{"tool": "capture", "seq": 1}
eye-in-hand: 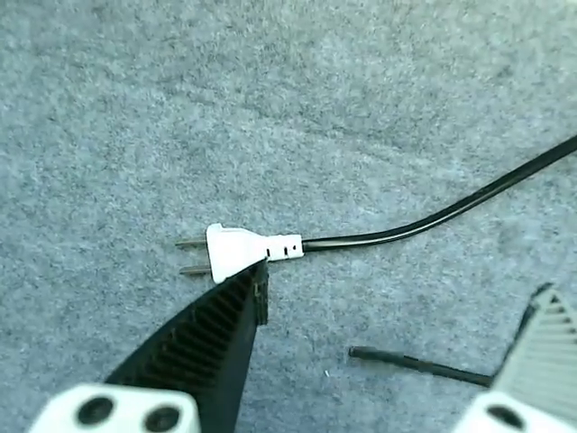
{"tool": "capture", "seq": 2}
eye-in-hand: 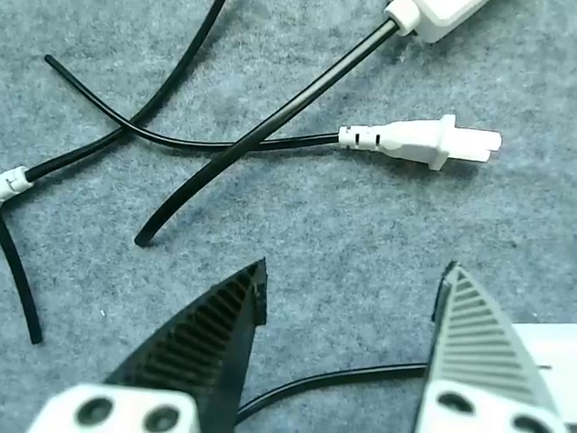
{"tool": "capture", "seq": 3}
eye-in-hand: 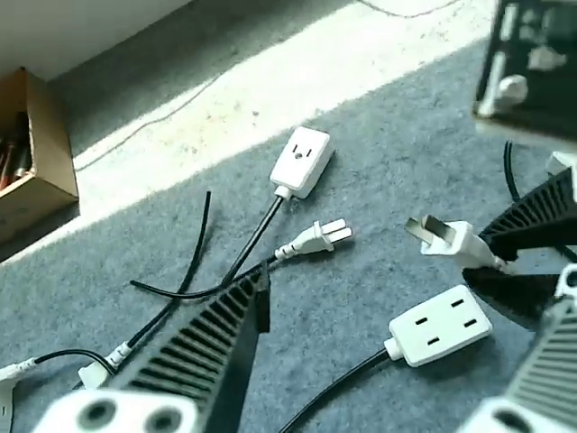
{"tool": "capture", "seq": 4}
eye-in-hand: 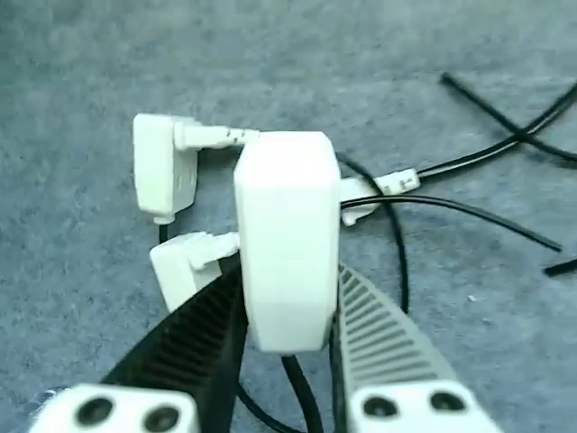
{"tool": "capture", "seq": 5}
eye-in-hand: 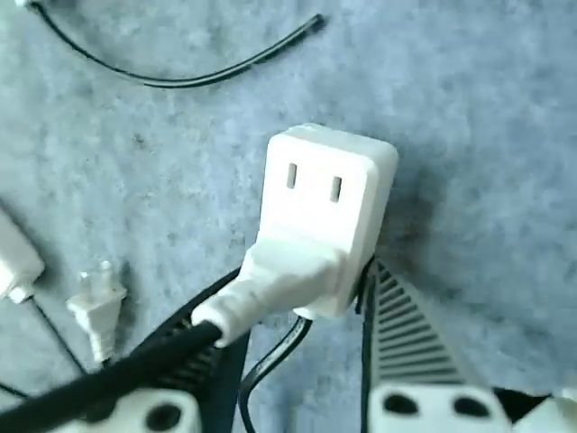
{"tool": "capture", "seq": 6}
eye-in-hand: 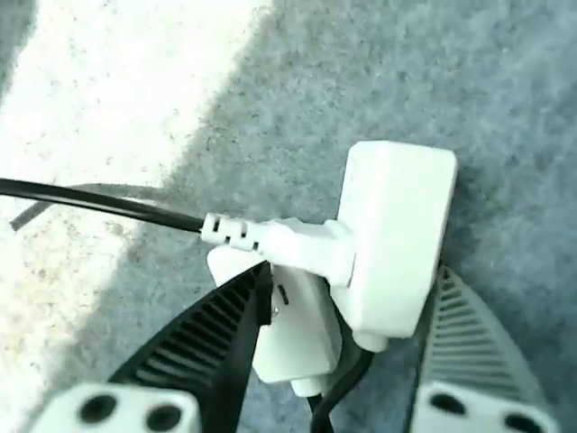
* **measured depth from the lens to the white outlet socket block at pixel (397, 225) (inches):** 4.0
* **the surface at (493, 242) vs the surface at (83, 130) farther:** surface at (83, 130)
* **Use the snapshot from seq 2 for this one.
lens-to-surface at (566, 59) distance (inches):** 5.9
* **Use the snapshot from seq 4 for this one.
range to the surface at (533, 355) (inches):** 7.6
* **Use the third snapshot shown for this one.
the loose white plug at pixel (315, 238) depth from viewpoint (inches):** 10.9
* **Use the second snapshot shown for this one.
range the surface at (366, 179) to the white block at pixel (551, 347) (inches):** 3.4
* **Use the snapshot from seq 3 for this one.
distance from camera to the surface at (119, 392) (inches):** 3.0
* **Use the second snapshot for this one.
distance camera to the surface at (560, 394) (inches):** 5.5
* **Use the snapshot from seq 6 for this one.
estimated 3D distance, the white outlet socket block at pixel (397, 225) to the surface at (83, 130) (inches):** 4.6
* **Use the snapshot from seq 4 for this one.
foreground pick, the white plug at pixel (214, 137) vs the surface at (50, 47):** white plug at pixel (214, 137)
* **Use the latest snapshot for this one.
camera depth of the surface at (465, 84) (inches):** 4.5
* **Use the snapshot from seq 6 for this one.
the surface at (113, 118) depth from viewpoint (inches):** 5.7
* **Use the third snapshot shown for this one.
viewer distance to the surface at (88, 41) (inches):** 17.9
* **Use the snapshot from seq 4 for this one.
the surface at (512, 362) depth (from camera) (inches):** 7.7
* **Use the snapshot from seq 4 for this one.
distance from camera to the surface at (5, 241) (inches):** 10.1
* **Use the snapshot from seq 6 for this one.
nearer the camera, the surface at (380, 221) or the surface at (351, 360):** surface at (380, 221)
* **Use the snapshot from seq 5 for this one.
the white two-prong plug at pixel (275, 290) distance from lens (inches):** 3.8
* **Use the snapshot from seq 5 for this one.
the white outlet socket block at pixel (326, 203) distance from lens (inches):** 4.4
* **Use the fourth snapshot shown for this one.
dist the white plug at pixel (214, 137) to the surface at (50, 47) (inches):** 4.6
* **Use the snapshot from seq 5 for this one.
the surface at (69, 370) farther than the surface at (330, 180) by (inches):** 4.4
